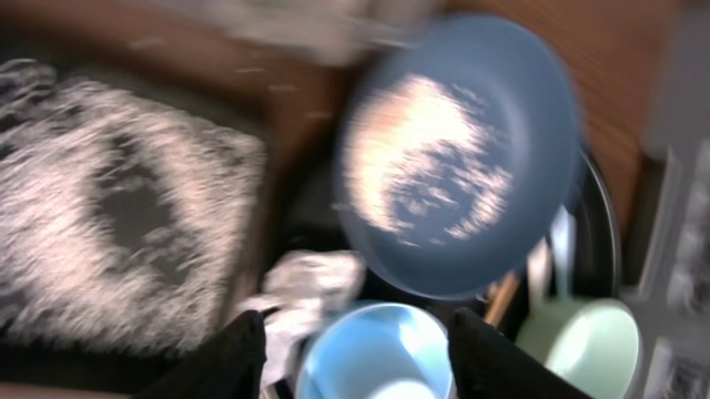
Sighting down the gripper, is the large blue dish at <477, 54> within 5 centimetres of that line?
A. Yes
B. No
B.
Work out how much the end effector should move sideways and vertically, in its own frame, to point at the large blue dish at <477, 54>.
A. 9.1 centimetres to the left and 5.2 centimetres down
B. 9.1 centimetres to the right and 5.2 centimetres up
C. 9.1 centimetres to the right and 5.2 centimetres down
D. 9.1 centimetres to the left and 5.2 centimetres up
B.
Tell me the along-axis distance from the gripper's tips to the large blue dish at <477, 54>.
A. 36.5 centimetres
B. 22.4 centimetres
B.
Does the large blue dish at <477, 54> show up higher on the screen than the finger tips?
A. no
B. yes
B.
